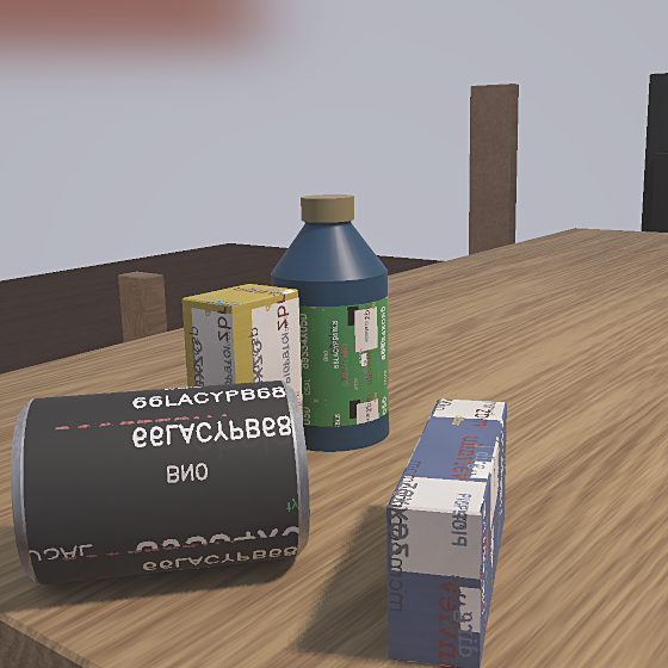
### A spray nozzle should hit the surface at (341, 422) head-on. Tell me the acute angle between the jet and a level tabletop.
1°

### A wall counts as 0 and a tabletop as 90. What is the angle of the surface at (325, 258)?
36°

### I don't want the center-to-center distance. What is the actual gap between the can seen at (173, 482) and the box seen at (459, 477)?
3.9 cm

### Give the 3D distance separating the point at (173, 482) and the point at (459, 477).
10.6 cm

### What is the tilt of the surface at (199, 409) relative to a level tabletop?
24°

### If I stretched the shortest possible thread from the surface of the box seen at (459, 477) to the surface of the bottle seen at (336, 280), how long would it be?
9.4 cm

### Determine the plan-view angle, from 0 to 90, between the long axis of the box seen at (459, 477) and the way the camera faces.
15°

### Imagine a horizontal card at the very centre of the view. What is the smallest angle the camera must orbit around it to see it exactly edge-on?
13°

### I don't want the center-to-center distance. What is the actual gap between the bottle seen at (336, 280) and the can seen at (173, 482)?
8.1 cm

